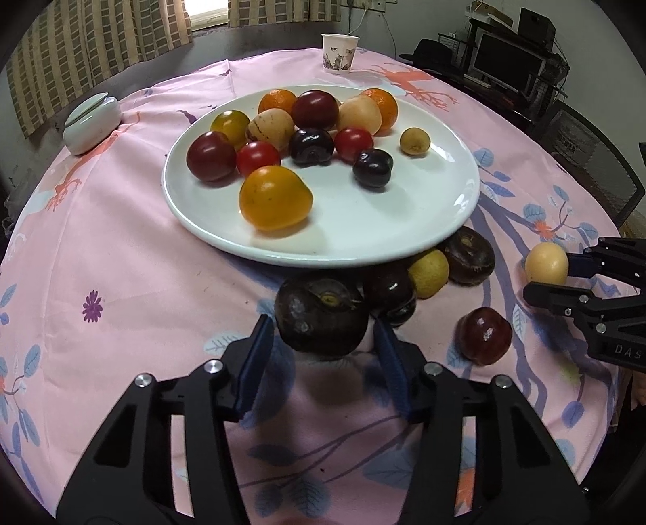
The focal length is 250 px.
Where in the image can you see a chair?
[586, 141]

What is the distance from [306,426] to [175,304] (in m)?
0.101

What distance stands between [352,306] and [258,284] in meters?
0.057

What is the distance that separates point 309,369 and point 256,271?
0.206 feet

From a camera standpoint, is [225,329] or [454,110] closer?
[225,329]

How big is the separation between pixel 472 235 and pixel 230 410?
0.159 meters

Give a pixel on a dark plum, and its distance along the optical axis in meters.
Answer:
(389, 290), 0.110 meters

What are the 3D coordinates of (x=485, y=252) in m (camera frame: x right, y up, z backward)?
(0.101, 0.003, -0.131)

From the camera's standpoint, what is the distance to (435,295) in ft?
0.445

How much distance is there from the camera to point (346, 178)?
184 mm

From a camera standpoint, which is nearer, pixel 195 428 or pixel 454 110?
pixel 195 428

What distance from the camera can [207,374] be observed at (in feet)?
0.227

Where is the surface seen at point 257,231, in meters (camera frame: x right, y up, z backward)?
(-0.040, 0.016, -0.149)

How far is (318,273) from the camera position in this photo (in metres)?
0.119

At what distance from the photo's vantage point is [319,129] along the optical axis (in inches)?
7.03

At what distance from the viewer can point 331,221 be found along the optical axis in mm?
158

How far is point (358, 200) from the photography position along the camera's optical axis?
0.170 metres

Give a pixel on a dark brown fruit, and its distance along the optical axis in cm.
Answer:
(318, 311), 10.2 cm

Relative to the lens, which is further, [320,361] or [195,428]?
[320,361]

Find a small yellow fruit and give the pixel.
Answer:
(431,273)

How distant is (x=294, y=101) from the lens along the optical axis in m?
0.197

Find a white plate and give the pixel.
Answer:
[323,255]
